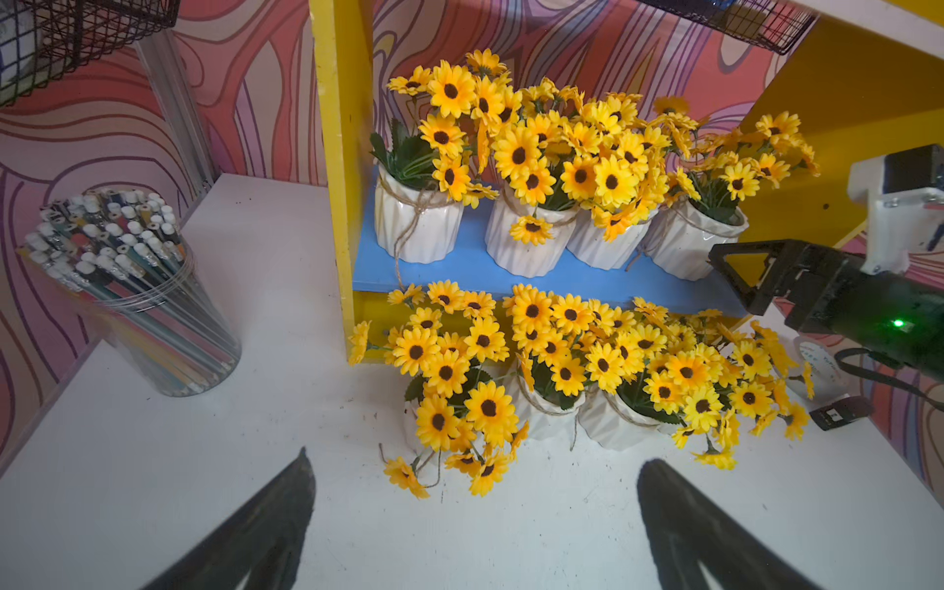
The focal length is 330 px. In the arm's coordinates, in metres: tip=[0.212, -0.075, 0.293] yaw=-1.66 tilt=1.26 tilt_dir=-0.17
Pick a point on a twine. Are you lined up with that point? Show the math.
Twine: pixel (421, 205)
Where the gripper would land if it went straight down: (394, 584)
Offset right in the picture ≈ -0.031 m (measured in the arm's xy plane; from this camera angle, the point appears right of the landing spot)
Offset up in the picture ≈ 0.227 m
Picture right, in the arm's axes = (cos(yaw), sin(yaw)) = (cos(-1.66), sin(-1.66)) = (-0.089, -0.996)
Picture up, in the arm's axes = (-sin(yaw), cos(yaw)) = (0.996, -0.089)
Move = offset right · picture right + offset up · picture up = -0.031 · (-0.089, -0.996) + 0.227 · (0.996, -0.089) = (0.229, 0.011) m
New position = tip + move = (0.212, -0.075) + (0.229, 0.011) = (0.441, -0.064) m
Length of the move = √(0.229² + 0.011²) = 0.229 m
Lined up (within 0.02 m)? 0.229 ≥ 0.02, so no
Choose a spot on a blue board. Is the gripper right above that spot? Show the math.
Blue board: pixel (467, 267)
Where the gripper would land if it went straight down: (394, 584)
Offset right in the picture ≈ 0.027 m
Offset up in the picture ≈ 0.237 m
Picture right, in the arm's axes = (cos(yaw), sin(yaw)) = (cos(-1.66), sin(-1.66)) = (-0.089, -0.996)
Picture up, in the arm's axes = (-sin(yaw), cos(yaw)) = (0.996, -0.089)
Move = offset right · picture right + offset up · picture up = 0.027 · (-0.089, -0.996) + 0.237 · (0.996, -0.089) = (0.234, -0.048) m
New position = tip + move = (0.212, -0.075) + (0.234, -0.048) = (0.446, -0.123) m
Length of the move = √(0.234² + (-0.048)²) = 0.239 m
Lined up (within 0.02 m)? 0.239 ≥ 0.02, so no
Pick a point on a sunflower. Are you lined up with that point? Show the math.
Sunflower: pixel (450, 89)
Where the gripper would land if it went straight down: (394, 584)
Offset right in the picture ≈ -0.023 m (measured in the arm's xy plane; from this camera angle, the point appears right of the landing spot)
Offset up in the picture ≈ 0.235 m
Picture right, in the arm's axes = (cos(yaw), sin(yaw)) = (cos(-1.66), sin(-1.66)) = (-0.089, -0.996)
Picture up, in the arm's axes = (-sin(yaw), cos(yaw)) = (0.996, -0.089)
Move = offset right · picture right + offset up · picture up = -0.023 · (-0.089, -0.996) + 0.235 · (0.996, -0.089) = (0.236, 0.002) m
New position = tip + move = (0.212, -0.075) + (0.236, 0.002) = (0.448, -0.073) m
Length of the move = √(0.236² + 0.002²) = 0.236 m
Lined up (within 0.02 m)? 0.236 ≥ 0.02, so no
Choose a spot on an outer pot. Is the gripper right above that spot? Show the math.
Outer pot: pixel (430, 242)
Where the gripper would land if it went straight down: (394, 584)
Offset right in the picture ≈ -0.017 m (measured in the arm's xy plane; from this camera angle, the point appears right of the landing spot)
Offset up in the picture ≈ 0.230 m
Picture right, in the arm's axes = (cos(yaw), sin(yaw)) = (cos(-1.66), sin(-1.66)) = (-0.089, -0.996)
Picture up, in the arm's axes = (-sin(yaw), cos(yaw)) = (0.996, -0.089)
Move = offset right · picture right + offset up · picture up = -0.017 · (-0.089, -0.996) + 0.230 · (0.996, -0.089) = (0.231, -0.004) m
New position = tip + move = (0.212, -0.075) + (0.231, -0.004) = (0.443, -0.079) m
Length of the move = √(0.231² + (-0.004)²) = 0.231 m
Lined up (within 0.02 m)? 0.231 ≥ 0.02, so no
